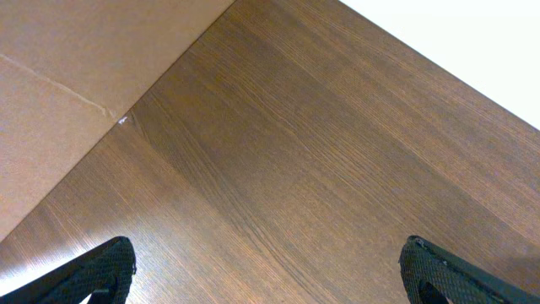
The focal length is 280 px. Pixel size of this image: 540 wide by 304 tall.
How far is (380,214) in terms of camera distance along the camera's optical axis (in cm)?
41.8

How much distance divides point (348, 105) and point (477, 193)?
235 millimetres

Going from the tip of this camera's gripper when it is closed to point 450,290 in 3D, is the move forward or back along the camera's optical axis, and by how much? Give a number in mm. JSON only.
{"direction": "back", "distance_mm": 25}

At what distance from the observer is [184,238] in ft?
1.466

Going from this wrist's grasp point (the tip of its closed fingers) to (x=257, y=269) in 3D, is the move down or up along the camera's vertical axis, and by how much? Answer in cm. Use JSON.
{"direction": "down", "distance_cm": 14.7}

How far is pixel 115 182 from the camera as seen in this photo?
48.3 centimetres

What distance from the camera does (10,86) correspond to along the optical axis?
338mm

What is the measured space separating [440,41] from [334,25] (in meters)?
0.177

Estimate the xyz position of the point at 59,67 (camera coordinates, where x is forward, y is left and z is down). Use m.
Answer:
(0.365, 0.286, -0.115)

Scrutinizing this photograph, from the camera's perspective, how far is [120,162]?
491 mm

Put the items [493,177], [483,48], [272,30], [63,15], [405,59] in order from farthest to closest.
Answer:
[272,30], [405,59], [493,177], [483,48], [63,15]

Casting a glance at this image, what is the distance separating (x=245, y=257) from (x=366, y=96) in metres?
0.329

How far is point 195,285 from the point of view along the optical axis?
429mm

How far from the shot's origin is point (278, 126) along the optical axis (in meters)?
0.469

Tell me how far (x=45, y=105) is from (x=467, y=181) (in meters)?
0.631

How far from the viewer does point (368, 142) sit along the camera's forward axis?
1.458 feet

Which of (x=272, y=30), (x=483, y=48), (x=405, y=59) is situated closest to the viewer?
(x=483, y=48)

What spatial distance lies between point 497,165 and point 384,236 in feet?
0.668

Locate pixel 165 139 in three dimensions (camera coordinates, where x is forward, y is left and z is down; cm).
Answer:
(49.0, 18.9, -2.3)

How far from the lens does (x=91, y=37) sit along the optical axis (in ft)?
1.220

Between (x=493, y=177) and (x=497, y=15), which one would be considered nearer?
(x=497, y=15)

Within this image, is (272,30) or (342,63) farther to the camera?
(272,30)

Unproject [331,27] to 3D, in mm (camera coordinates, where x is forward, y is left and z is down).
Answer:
(499, -109, -229)

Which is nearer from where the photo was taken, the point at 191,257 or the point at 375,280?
the point at 375,280

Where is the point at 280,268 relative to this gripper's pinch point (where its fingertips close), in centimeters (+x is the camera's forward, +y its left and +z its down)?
(32.4, -1.5, 14.3)

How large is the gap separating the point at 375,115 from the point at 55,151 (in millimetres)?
533

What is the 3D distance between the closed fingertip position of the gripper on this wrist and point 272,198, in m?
0.350
